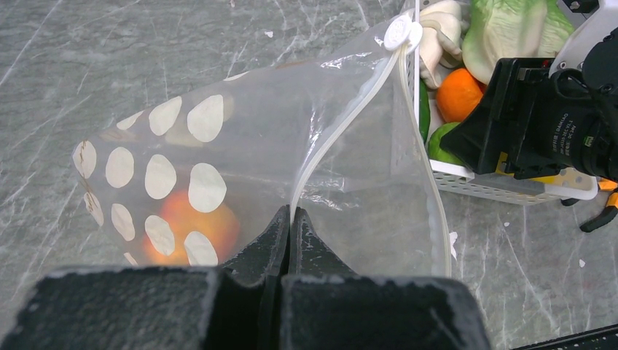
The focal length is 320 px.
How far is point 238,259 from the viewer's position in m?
0.084

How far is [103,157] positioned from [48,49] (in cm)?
24.9

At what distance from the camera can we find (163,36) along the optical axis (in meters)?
0.401

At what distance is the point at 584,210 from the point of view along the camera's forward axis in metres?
0.421

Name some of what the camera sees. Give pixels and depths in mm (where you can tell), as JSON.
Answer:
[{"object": "zipper", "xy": [342, 123]}, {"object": "bag", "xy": [218, 146], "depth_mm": 189}, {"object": "peach", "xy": [197, 222], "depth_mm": 198}]

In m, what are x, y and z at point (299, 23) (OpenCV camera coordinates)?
(-0.012, -0.218, 0.446)

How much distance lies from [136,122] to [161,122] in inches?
1.09

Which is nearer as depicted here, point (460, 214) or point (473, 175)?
point (473, 175)

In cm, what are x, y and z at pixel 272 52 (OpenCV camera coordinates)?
(-4.8, -16.7, 42.1)

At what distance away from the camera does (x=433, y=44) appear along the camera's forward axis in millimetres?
404

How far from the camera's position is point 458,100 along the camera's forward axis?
37.3 centimetres

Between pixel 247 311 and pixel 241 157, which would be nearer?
pixel 247 311

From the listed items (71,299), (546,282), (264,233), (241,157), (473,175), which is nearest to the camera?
(71,299)

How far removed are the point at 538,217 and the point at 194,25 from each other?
51.9 centimetres

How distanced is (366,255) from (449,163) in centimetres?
13.1

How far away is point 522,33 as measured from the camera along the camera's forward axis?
0.331 metres

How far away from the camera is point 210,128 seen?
0.627 feet

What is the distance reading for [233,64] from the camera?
0.405m
